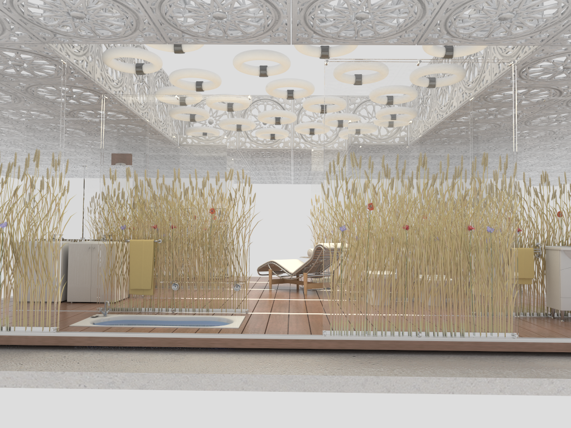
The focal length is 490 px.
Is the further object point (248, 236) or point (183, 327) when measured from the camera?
point (248, 236)

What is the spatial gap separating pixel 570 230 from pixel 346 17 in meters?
3.76

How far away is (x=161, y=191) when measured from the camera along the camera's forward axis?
5.91 metres

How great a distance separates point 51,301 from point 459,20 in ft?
15.5

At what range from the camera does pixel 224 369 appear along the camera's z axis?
13.2ft

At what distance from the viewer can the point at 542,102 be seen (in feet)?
19.3

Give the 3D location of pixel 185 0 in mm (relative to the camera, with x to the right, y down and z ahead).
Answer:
(-979, -2091, 4836)

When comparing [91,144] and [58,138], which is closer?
[58,138]

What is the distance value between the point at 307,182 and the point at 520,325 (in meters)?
12.9

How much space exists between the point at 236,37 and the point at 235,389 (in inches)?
124

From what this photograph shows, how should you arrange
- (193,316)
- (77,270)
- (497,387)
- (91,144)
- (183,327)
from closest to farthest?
(497,387) → (183,327) → (193,316) → (77,270) → (91,144)

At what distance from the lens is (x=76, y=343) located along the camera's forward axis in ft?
15.2

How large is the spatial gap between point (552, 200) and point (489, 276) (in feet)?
6.36

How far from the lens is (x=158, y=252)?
19.3 ft

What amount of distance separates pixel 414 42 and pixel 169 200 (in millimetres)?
3228

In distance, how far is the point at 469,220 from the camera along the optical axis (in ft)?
15.1

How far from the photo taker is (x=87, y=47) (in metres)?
5.88

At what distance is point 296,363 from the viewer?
13.9 ft

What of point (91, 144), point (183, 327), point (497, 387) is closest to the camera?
point (497, 387)

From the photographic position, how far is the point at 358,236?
15.1 ft

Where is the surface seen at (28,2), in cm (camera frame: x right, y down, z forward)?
(-209, -172, 402)

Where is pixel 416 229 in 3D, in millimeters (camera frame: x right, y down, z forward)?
(1223, 143, 4604)
